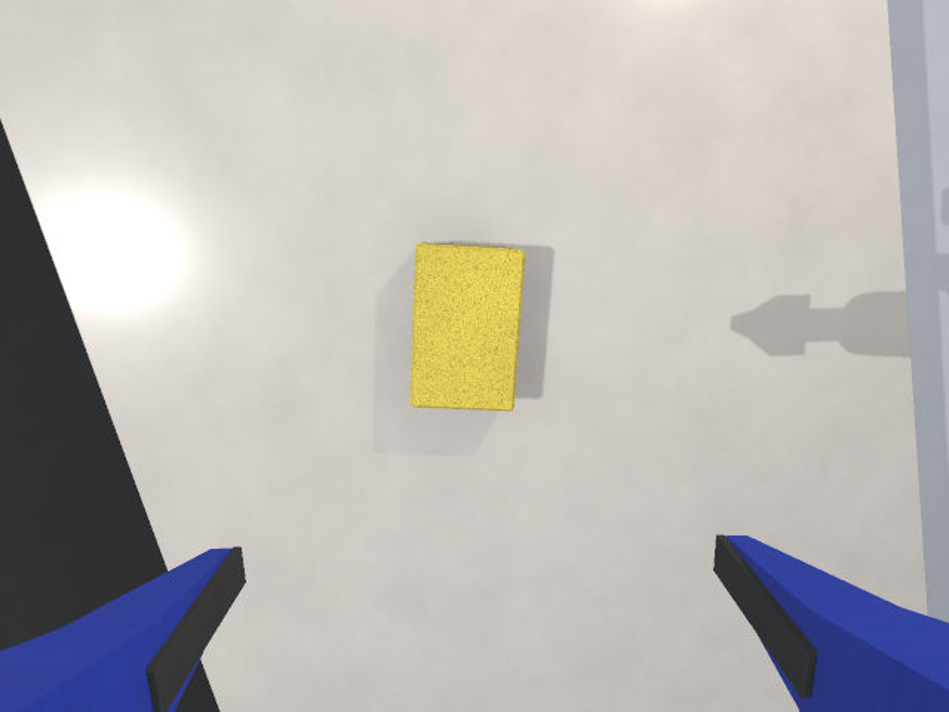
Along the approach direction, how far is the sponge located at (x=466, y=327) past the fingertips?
26.9 centimeters from the fingertips.
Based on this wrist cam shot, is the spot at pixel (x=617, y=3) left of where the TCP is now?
Nope
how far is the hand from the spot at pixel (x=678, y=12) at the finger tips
It's 39.0 centimeters.
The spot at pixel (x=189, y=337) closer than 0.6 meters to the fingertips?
Yep
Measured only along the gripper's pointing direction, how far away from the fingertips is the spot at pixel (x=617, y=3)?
31.3 centimeters or so.
